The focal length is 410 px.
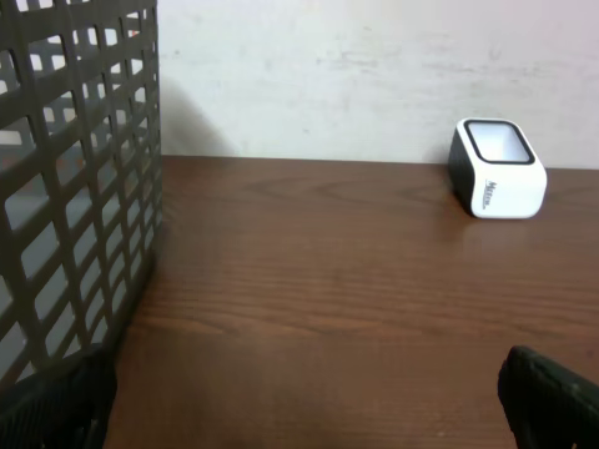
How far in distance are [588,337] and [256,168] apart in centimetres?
43.3

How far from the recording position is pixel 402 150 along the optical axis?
0.61 m

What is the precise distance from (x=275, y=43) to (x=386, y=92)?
0.546 ft

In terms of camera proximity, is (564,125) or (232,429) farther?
(564,125)

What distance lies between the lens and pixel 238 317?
0.34 metres

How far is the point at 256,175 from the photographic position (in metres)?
0.57

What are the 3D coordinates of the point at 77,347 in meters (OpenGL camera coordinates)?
(-0.117, -0.065, -0.214)

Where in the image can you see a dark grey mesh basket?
(15, 187)

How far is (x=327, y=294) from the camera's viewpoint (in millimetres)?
367

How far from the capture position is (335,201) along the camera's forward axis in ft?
1.68

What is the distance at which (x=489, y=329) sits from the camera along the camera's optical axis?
337 millimetres

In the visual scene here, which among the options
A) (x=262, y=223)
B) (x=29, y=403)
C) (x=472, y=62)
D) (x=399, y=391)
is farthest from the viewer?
(x=472, y=62)

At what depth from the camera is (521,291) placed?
0.38m

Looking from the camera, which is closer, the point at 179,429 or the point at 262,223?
the point at 179,429

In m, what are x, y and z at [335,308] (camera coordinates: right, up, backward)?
(0.031, -0.073, -0.352)

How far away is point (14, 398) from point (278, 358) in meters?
0.25

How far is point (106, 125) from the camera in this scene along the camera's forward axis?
0.733 ft

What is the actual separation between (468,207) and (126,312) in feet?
1.30
